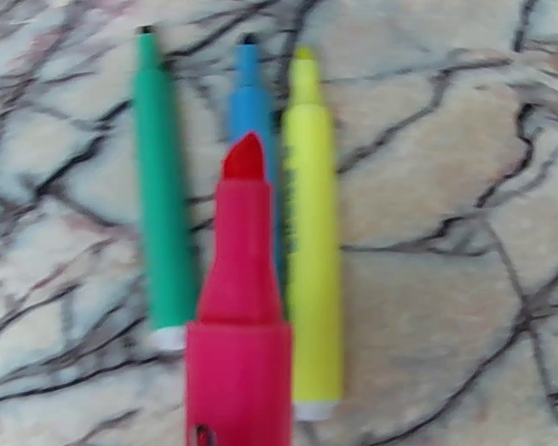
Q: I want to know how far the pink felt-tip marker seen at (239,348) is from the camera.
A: 6.2 centimetres
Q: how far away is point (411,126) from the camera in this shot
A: 18.9 centimetres
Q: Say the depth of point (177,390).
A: 17.9 centimetres
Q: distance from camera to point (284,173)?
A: 18.4 centimetres
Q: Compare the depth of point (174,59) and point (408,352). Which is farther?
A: point (174,59)
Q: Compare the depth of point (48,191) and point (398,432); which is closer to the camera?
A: point (398,432)
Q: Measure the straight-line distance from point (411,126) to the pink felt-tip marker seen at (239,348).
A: 14.4 centimetres
